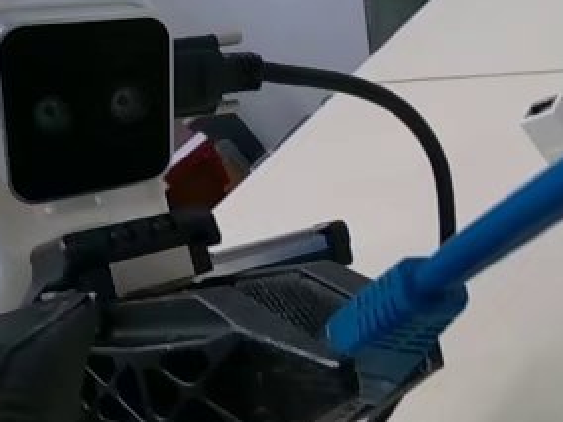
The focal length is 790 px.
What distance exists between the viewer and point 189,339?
0.399ft

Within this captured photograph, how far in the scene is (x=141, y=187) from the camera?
18.1 centimetres

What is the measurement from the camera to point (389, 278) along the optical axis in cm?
9.3

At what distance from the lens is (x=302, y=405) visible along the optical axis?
0.355 ft

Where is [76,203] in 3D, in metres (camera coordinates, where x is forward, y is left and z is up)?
(0.176, 0.046, 0.001)

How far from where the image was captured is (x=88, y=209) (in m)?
0.178

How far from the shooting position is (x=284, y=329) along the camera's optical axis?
0.114m

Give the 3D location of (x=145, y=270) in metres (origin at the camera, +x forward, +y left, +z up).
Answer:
(0.173, 0.030, -0.014)

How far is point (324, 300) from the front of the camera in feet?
0.450

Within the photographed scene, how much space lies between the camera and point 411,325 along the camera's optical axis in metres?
0.093

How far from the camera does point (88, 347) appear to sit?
0.097 m

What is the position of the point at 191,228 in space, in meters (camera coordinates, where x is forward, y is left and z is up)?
(0.185, 0.021, -0.005)

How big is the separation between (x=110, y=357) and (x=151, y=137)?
0.059 meters

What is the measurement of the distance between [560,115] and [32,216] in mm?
235

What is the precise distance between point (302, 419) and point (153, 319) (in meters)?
0.042
